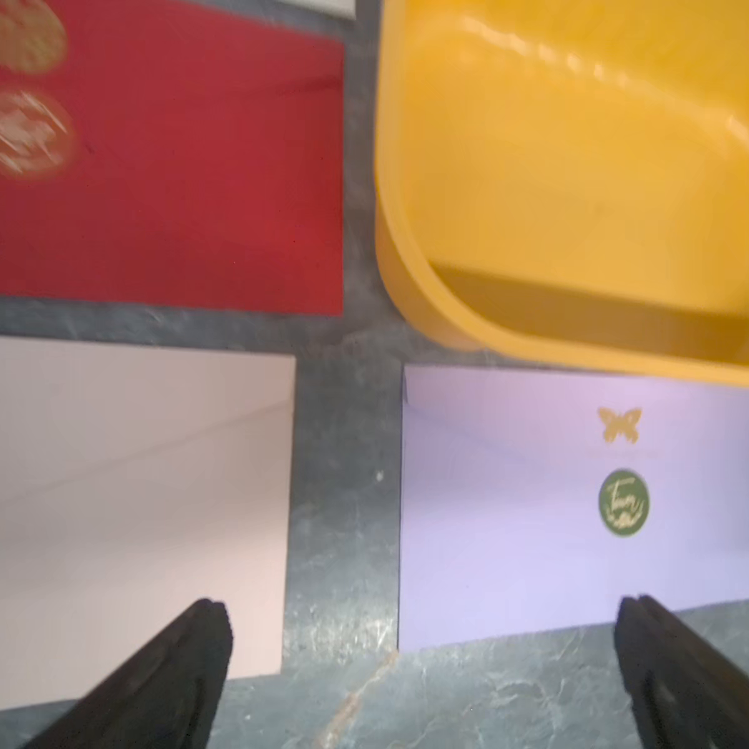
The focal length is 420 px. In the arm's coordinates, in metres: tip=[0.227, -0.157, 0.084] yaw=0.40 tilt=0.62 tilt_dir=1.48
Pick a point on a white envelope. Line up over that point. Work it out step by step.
White envelope: pixel (119, 450)
Going straight down, the gripper lands at: (359, 525)
Error right in the picture ≈ -0.084 m
Error up in the picture ≈ 0.030 m
Picture right, in the arm's axes = (cos(yaw), sin(yaw)) = (cos(0.40), sin(0.40)) = (0.921, 0.389)
Picture up, in the arm's axes = (-sin(yaw), cos(yaw)) = (-0.389, 0.921)
Move = error right × picture right + error up × picture up = -0.084 × (0.921, 0.389) + 0.030 × (-0.389, 0.921) = (-0.089, -0.005) m
Goal = tip + move = (0.227, -0.157) + (-0.089, -0.005) = (0.138, -0.162) m
Distance to move = √((-0.089)² + (-0.005)²) = 0.089 m
Already lined up (within 0.02 m)? 0.089 ≥ 0.02, so no
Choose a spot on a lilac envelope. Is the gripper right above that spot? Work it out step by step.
Lilac envelope: pixel (514, 557)
Going straight down, the gripper lands at: (359, 525)
Error right in the picture ≈ 0.069 m
Error up in the picture ≈ -0.018 m
Picture right, in the arm's axes = (cos(yaw), sin(yaw)) = (cos(0.40), sin(0.40)) = (0.921, 0.389)
Picture up, in the arm's axes = (-sin(yaw), cos(yaw)) = (-0.389, 0.921)
Move = error right × picture right + error up × picture up = 0.069 × (0.921, 0.389) + (-0.018) × (-0.389, 0.921) = (0.071, 0.010) m
Goal = tip + move = (0.227, -0.157) + (0.071, 0.010) = (0.298, -0.147) m
Distance to move = √(0.071² + 0.010²) = 0.072 m
Lined up (within 0.02 m)? 0.072 ≥ 0.02, so no
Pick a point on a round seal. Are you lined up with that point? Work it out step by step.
Round seal: pixel (622, 490)
Going straight down, the gripper lands at: (359, 525)
Error right in the picture ≈ 0.129 m
Error up in the picture ≈ 0.006 m
Picture right, in the arm's axes = (cos(yaw), sin(yaw)) = (cos(0.40), sin(0.40)) = (0.921, 0.389)
Picture up, in the arm's axes = (-sin(yaw), cos(yaw)) = (-0.389, 0.921)
Move = error right × picture right + error up × picture up = 0.129 × (0.921, 0.389) + 0.006 × (-0.389, 0.921) = (0.116, 0.056) m
Goal = tip + move = (0.227, -0.157) + (0.116, 0.056) = (0.343, -0.101) m
Distance to move = √(0.116² + 0.056²) = 0.129 m
Lined up (within 0.02 m)? 0.129 ≥ 0.02, so no
